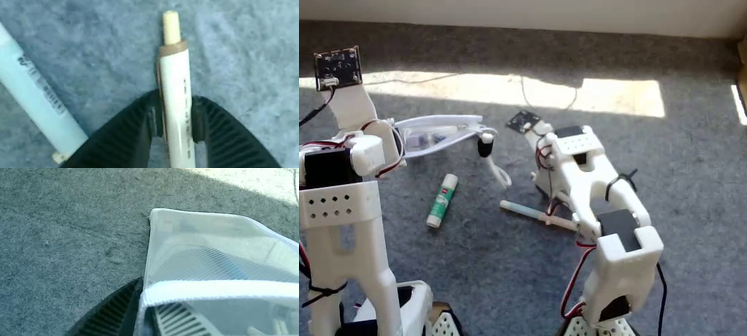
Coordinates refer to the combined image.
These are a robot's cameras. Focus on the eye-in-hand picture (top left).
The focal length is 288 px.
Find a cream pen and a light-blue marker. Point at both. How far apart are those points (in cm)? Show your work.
Cream pen: at (174, 85), depth: about 10.6 cm
Light-blue marker: at (27, 85), depth: about 10.8 cm
Difference across the image: about 5.5 cm
Depth difference = 10.8 - 10.6 = 0.2 cm
Total distance = sqrt(difference across the image^2 + depth difference^2) = sqrt(5.5^2 + 0.2^2) = 5.5 cm
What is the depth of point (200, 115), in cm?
10.8
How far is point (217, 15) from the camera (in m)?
0.104
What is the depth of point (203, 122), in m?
0.106
